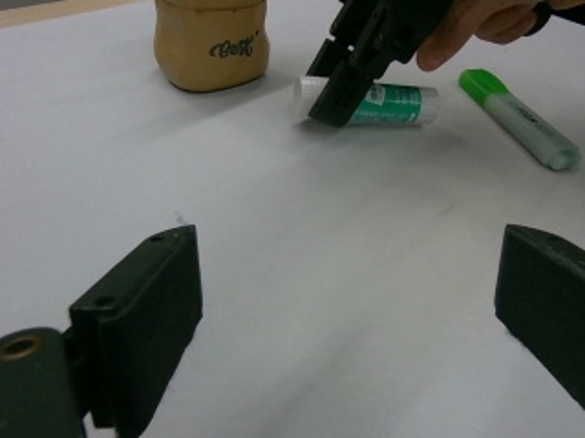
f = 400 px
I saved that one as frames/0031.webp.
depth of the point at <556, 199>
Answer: That's 9.4 inches.
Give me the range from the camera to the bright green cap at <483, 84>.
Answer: 12.1 inches, roughly.
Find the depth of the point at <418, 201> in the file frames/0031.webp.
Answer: It's roughly 9.1 inches from the lens.
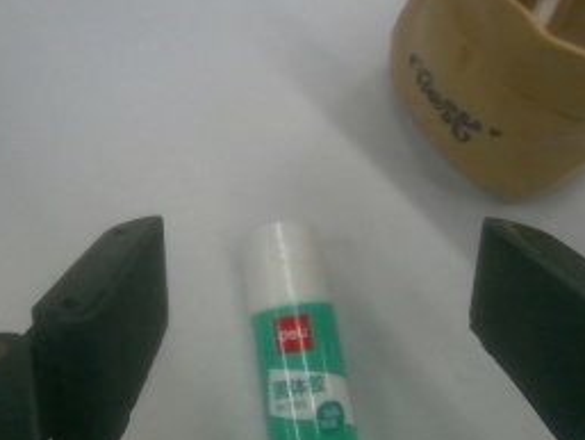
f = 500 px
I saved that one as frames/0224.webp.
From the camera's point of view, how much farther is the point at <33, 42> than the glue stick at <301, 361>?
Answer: 3.1 inches behind.
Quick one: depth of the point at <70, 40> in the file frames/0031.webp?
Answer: Looks like 13.4 inches.
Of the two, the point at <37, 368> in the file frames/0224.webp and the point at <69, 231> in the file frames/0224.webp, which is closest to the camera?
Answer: The closer one is the point at <37, 368> in the file frames/0224.webp.
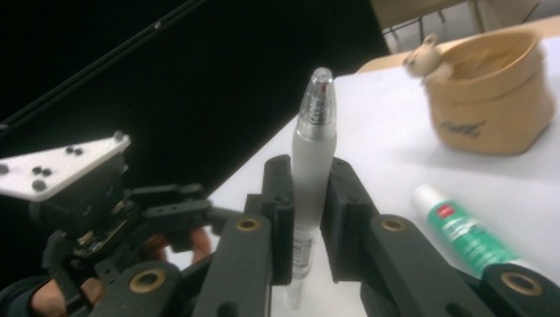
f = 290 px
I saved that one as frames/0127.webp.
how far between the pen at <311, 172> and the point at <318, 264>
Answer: That's roughly 7.8 inches.
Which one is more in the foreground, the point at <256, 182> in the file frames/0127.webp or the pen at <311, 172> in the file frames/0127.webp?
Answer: That would be the pen at <311, 172> in the file frames/0127.webp.
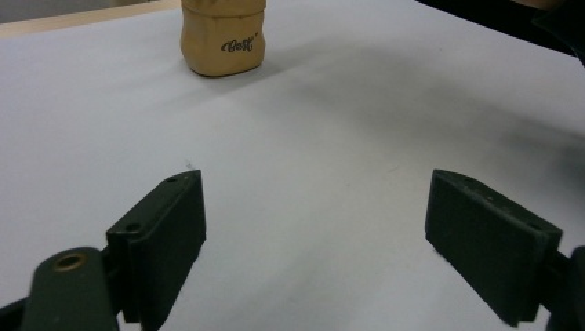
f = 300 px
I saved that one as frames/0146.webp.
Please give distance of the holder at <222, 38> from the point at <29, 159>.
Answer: I'd say 6.9 inches.
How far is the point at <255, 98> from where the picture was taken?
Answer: The camera is 11.1 inches from the point at <255, 98>.
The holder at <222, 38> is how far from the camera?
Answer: I'd estimate 10.6 inches.
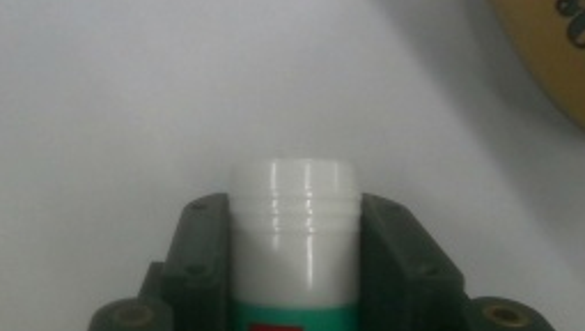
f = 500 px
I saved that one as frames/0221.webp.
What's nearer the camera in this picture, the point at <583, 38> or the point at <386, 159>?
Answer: The nearer one is the point at <583, 38>.
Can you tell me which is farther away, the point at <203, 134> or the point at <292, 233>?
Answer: That would be the point at <203, 134>.
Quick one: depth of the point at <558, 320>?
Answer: Roughly 4.9 inches from the viewpoint.
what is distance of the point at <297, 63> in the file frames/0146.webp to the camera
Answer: It's 13.4 inches away.
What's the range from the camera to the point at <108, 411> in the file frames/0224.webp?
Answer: Close to 2.7 inches.
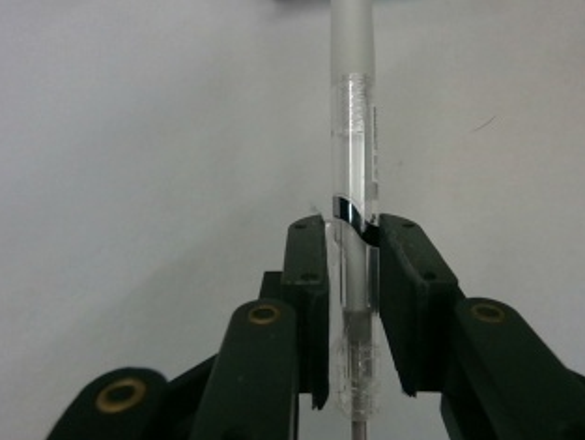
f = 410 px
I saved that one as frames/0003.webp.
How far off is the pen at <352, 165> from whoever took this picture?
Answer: It's 3.3 inches away.
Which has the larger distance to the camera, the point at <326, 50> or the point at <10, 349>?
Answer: The point at <326, 50> lies farther out.
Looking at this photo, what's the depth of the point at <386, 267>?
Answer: 3.3 inches from the camera.
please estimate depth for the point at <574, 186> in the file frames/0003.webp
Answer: The point at <574, 186> in the file frames/0003.webp sits about 6.4 inches away.
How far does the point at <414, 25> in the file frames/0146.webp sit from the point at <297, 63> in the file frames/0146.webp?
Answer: 9.8 inches
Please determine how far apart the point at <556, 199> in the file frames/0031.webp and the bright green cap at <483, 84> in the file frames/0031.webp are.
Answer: Roughly 4.6 inches.
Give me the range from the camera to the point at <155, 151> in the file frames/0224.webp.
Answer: Its depth is about 7.6 inches.
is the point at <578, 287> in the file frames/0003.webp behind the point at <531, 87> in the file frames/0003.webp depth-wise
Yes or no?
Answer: No
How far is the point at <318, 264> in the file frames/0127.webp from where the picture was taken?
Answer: 10.1 inches from the camera.
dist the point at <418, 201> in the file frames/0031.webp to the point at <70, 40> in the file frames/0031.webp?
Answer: Straight line: 12.3 inches.
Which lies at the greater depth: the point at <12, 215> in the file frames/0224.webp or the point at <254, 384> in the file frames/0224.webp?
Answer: It's the point at <12, 215> in the file frames/0224.webp.
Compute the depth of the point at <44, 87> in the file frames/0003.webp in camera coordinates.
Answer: Its depth is about 6.5 inches.
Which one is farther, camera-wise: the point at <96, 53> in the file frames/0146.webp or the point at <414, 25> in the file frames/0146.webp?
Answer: That's the point at <414, 25> in the file frames/0146.webp.
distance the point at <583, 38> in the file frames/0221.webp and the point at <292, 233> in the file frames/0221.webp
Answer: Looks like 2.9 inches.
